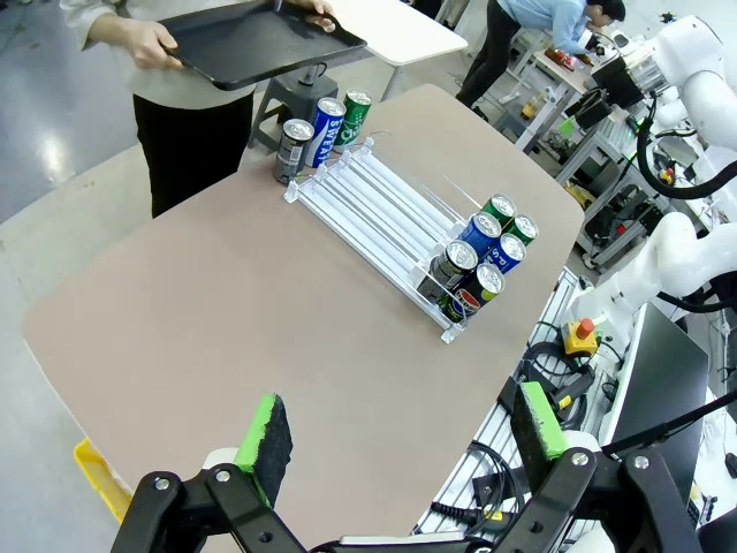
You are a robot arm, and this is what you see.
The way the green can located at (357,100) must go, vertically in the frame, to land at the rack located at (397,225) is down.
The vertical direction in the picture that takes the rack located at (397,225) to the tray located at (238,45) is up.
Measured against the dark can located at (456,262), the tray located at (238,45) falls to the left in the image.
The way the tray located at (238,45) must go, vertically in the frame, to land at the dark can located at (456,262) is down.
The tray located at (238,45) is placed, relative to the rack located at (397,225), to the left in this shot.
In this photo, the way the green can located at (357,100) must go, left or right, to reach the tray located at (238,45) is left.
